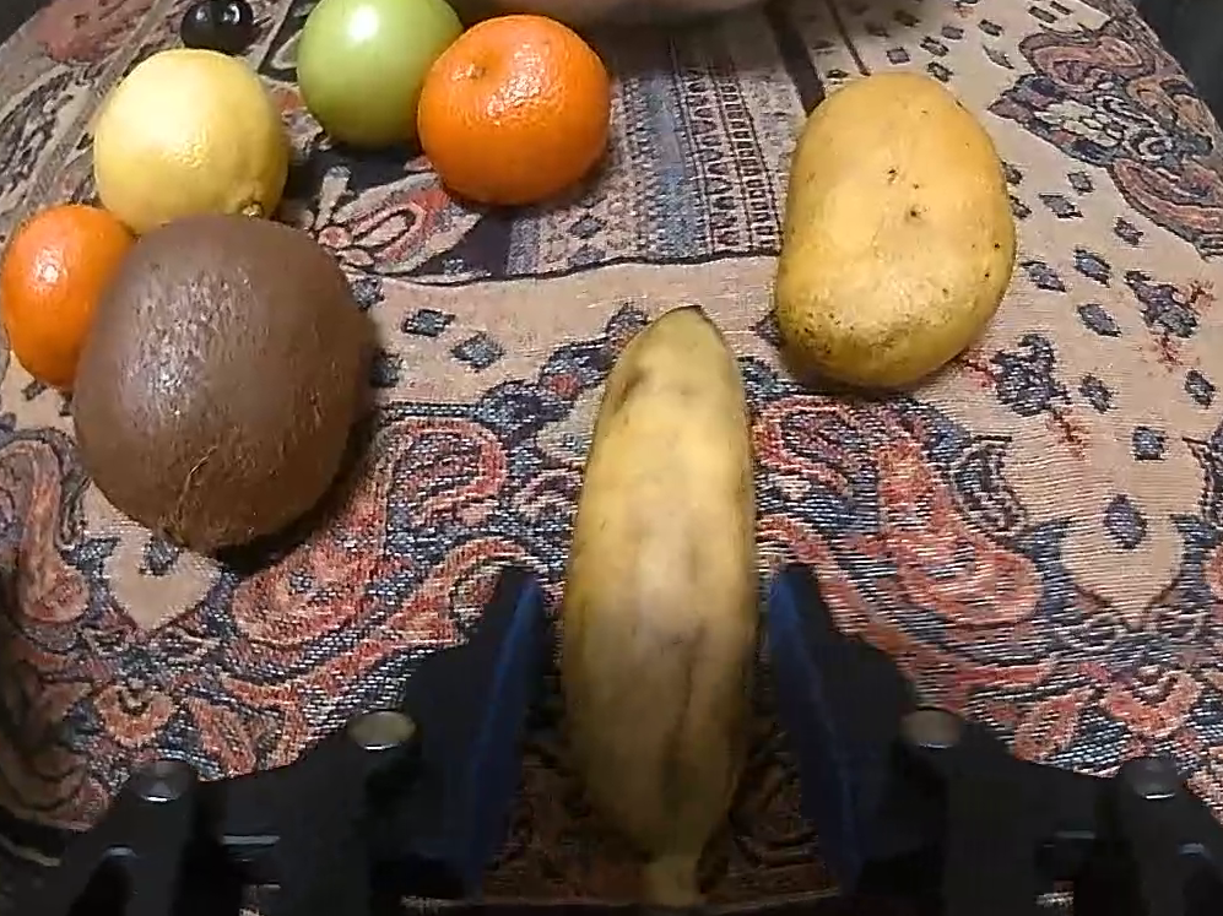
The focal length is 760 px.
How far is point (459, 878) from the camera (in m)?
0.063
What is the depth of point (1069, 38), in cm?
22.3
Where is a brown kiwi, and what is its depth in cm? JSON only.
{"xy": [222, 366], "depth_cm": 11.2}
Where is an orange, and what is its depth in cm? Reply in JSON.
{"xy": [515, 99], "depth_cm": 15.9}
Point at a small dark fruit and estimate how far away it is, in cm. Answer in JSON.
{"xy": [215, 22], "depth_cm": 22.7}
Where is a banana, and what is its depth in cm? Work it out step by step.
Position in the image: (658, 614)
Opposite edges: (563, 603), (757, 608)
Apparent span = sqrt((757 - 563)**2 + (608 - 603)**2) = 194 px
Actual span ~ 2.9 cm
Distance from the camera = focal length * actual span / apparent span = 760 * 2.9 / 194 = 11.4 cm
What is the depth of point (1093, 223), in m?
0.174
